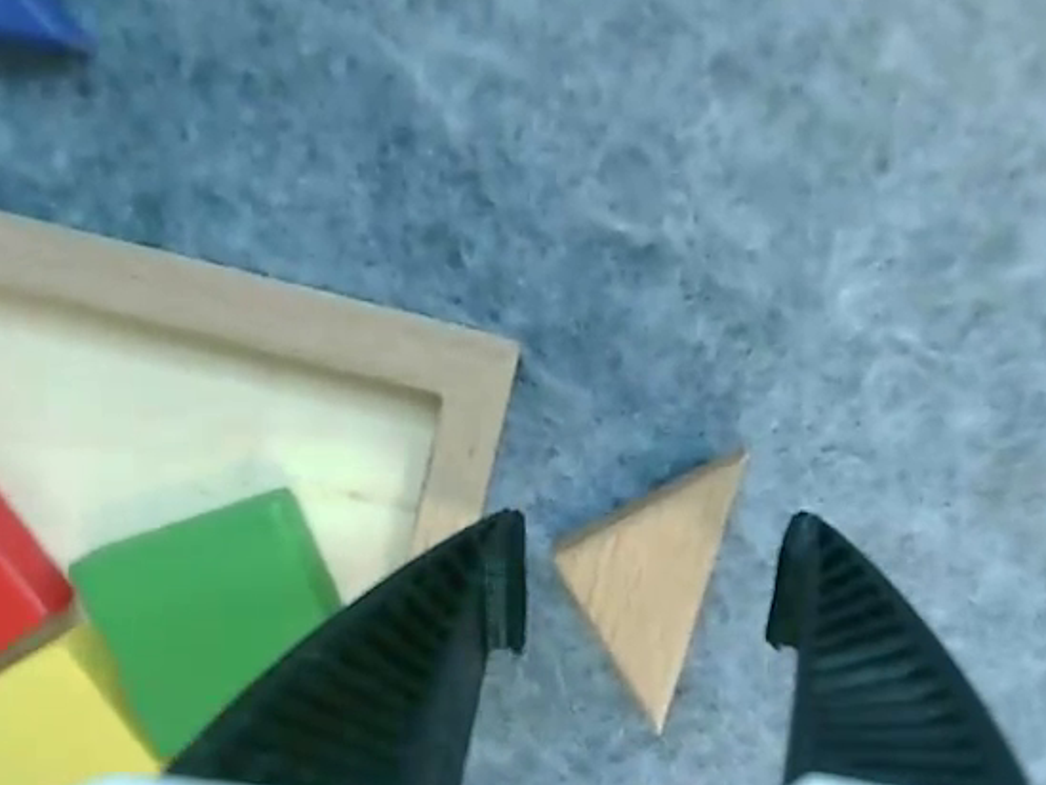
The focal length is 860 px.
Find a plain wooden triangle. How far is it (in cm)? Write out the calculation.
Position in the image: (652, 576)
Edge pixels: (557, 548), (703, 594)
Size in pixels = sqrt((703 - 557)^2 + (594 - 548)^2) = 153 px
True size: about 2.4 cm
Depth = focal length * true size / size in pixels = 860 * 2.4 / 153 = 13.5 cm
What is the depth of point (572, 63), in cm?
12.6
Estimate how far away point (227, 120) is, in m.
0.129
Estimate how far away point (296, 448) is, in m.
0.136
